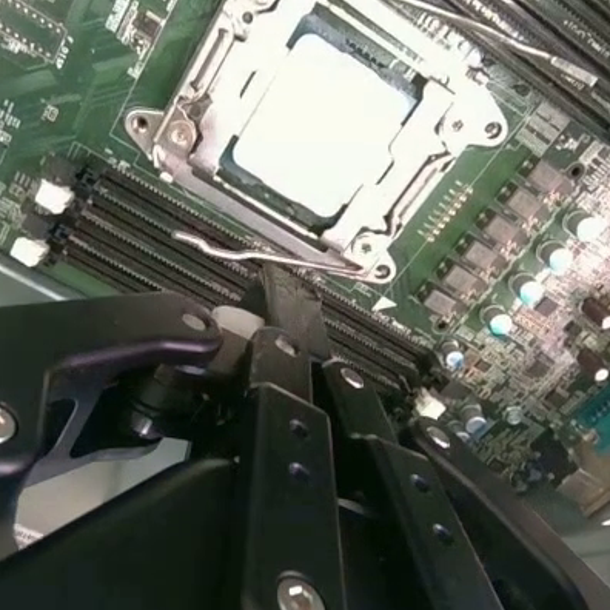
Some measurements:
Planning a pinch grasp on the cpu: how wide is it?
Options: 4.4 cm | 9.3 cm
4.4 cm
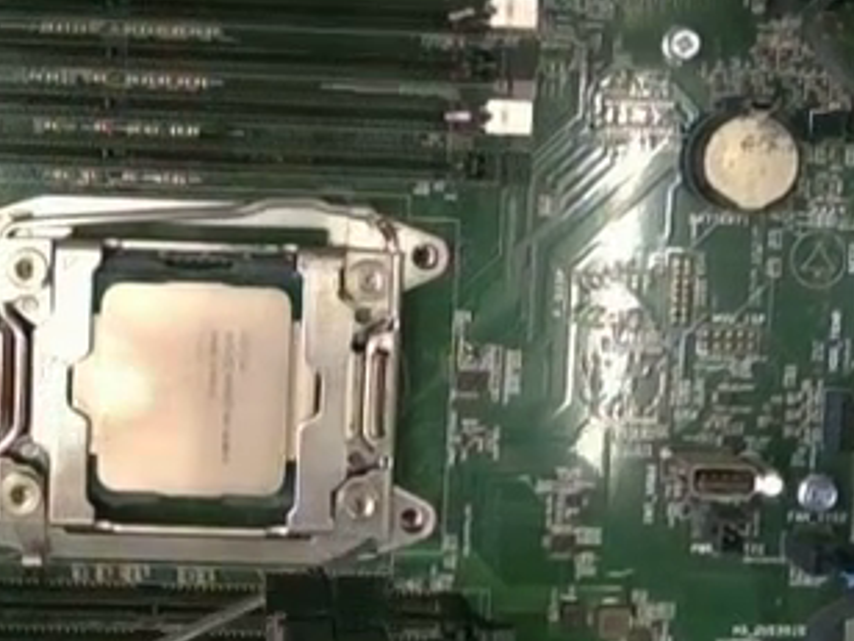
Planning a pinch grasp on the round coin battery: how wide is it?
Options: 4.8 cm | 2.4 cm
2.4 cm
